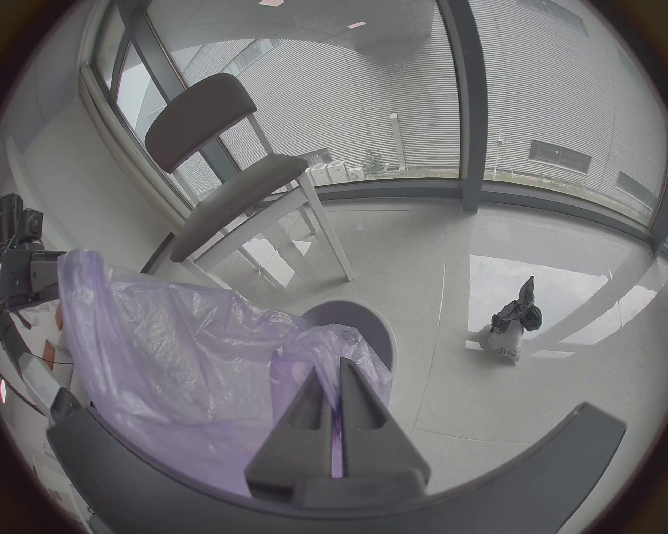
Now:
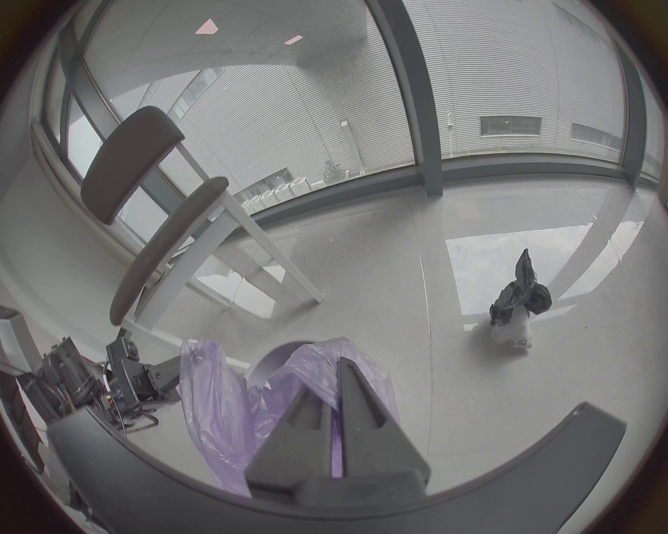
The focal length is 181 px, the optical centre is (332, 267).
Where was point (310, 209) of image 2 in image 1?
[352, 196]
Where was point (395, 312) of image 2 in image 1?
[413, 302]
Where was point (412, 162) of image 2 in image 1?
[456, 175]
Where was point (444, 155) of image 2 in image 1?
[487, 172]
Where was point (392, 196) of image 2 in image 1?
[430, 202]
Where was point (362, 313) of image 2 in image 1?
[384, 297]
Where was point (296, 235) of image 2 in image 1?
[335, 217]
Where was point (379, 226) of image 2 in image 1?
[414, 227]
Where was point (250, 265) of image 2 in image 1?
[284, 236]
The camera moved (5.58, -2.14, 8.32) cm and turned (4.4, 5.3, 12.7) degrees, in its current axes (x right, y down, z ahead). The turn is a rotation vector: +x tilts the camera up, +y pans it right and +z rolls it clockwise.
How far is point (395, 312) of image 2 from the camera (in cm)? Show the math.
Match in image 1: (413, 302)
Lens distortion: small
Corrected for the turn = (413, 302) rotated by (-4.4, -5.3, -12.7) degrees = (402, 298)
Shift in y = 298 - 312 = -14 px
Pixels from centre = 298 - 267 = 31 px
Depth = (focal length * move down - pixels from centre * move ahead) / shift = (181 * (-2.14) - 31 * 8.32) / (-14) = (-387.34 - 257.92) / (-14) = -645.26 / (-14) = 46.1 cm
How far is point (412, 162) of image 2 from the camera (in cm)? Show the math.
Match in image 1: (456, 175)
Lens distortion: too large to triangulate
Depth: about 68.4 cm
